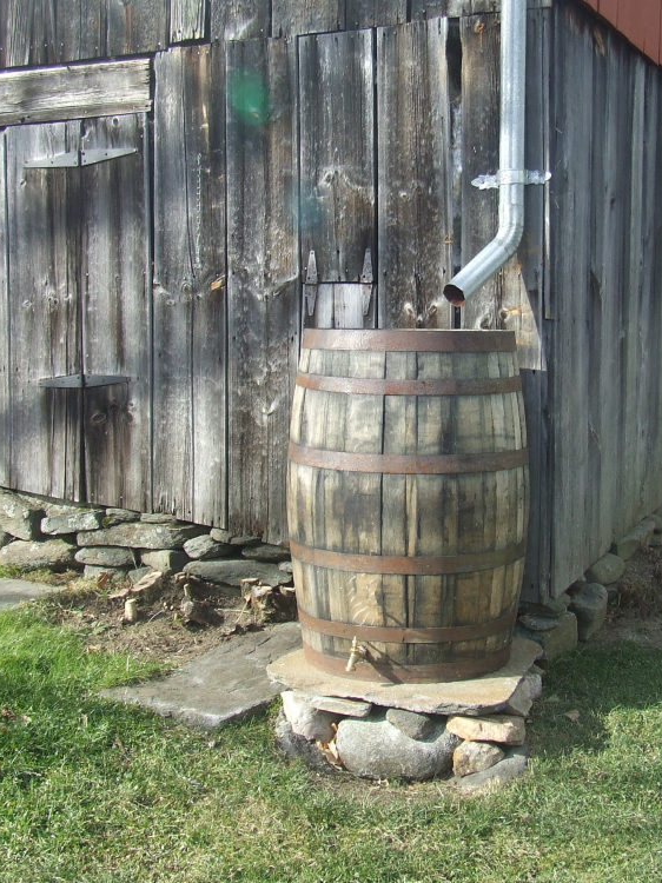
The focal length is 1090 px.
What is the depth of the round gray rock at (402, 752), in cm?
347.7
